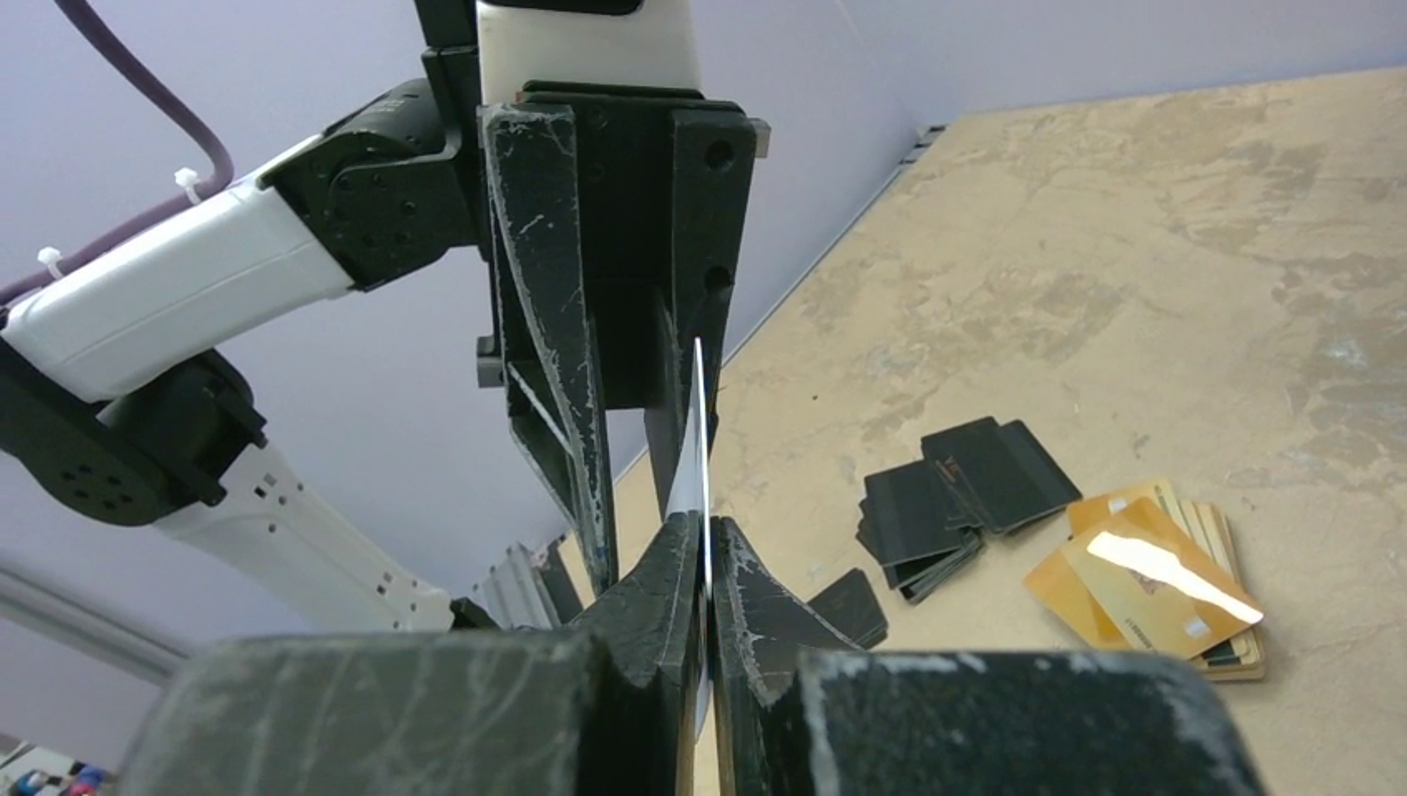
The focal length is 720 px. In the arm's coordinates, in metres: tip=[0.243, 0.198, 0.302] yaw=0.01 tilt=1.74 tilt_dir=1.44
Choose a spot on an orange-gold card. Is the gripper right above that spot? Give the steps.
Orange-gold card: pixel (1175, 601)
Where the gripper would land: below the image
Error right in the image ≈ 0.072 m
Error up in the image ≈ 0.121 m
Image right, in the arm's axes = (cos(yaw), sin(yaw)) = (cos(0.01), sin(0.01)) = (1.000, 0.010)
Image up, in the arm's axes = (-sin(yaw), cos(yaw)) = (-0.010, 1.000)
Move = error right · image right + error up · image up = 0.072 · (1.000, 0.010) + 0.121 · (-0.010, 1.000) = (0.071, 0.122) m
Goal = tip + move = (0.243, 0.198) + (0.071, 0.122) = (0.314, 0.320) m
Distance to move = √(0.071² + 0.122²) = 0.141 m
Lined up (within 0.02 m)? 0.141 ≥ 0.02, so no
